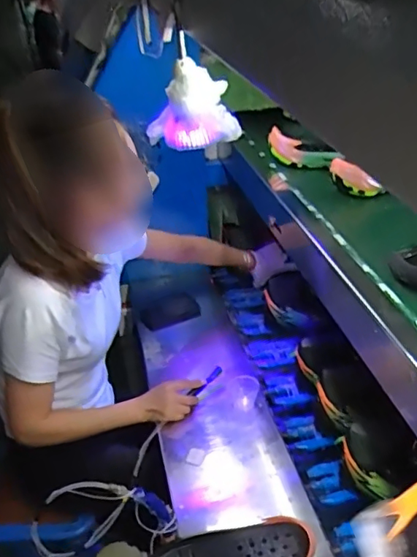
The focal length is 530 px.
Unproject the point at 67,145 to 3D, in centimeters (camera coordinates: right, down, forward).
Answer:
(-24.9, -22.5, 105.3)

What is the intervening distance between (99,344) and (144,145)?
1.913 ft

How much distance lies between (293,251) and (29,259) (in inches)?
31.40

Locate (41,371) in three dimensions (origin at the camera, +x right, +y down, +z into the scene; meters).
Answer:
(-0.298, 0.171, 0.957)

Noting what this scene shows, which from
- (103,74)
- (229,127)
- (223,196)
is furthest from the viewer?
(223,196)

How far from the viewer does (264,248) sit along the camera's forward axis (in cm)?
155.9

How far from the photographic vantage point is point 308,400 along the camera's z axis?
44.98 inches

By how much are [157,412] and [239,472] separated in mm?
215

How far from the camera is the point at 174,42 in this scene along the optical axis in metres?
0.950

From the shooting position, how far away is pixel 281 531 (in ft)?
2.376

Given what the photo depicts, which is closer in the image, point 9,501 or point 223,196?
point 9,501

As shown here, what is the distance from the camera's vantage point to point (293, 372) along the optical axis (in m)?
1.228

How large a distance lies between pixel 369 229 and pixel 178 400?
1.695ft

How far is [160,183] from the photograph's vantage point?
5.045 ft

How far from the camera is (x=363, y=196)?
3.415 feet

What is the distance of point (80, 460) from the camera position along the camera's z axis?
1.222m

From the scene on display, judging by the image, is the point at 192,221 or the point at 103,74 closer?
the point at 103,74

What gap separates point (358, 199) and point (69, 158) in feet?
1.774

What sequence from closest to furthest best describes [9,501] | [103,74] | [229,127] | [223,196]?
1. [229,127]
2. [9,501]
3. [103,74]
4. [223,196]

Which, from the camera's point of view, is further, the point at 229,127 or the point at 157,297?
the point at 157,297

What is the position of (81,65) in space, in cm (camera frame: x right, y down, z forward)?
(-29.8, -48.7, 145.1)

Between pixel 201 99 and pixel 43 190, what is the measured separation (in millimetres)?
367

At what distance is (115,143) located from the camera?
104.6 centimetres
